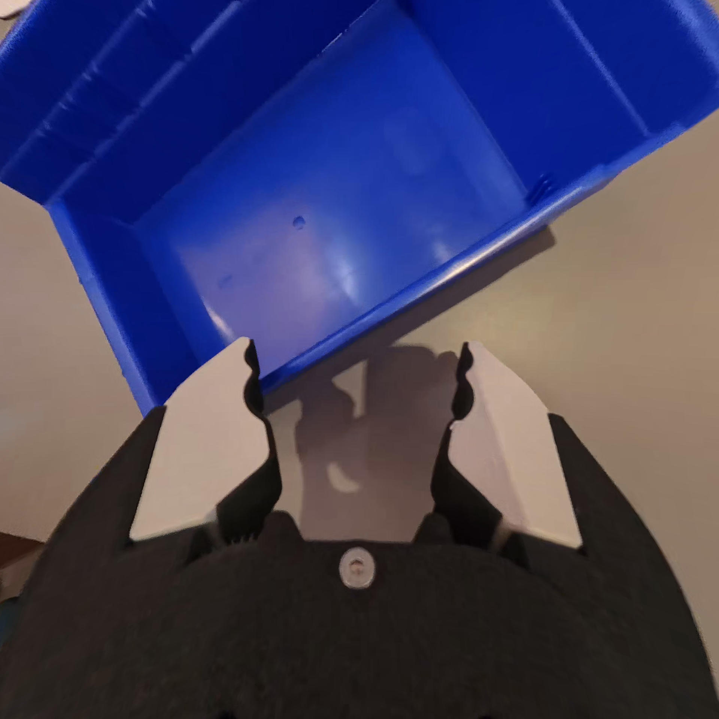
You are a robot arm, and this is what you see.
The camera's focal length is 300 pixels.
How far is the bare-looking bin at <447, 272> away from the point at <665, 370>? (in cm) Answer in a sentence.
Answer:
The distance is about 15.9 cm.
The bare-looking bin at <447, 272> or the point at <353, 456>: which one is farther away from the camera? Answer in a sentence.
Answer:
The point at <353, 456> is the farther one.
Depth estimate for the point at <361, 462>, please. (in cm) Answer in a sentence.
Answer:
Its depth is about 21.5 cm.
How far into the scene is the point at <422, 51>, counting from the camera? (in cm) Answer in a sentence.
Answer:
That's 19.2 cm.
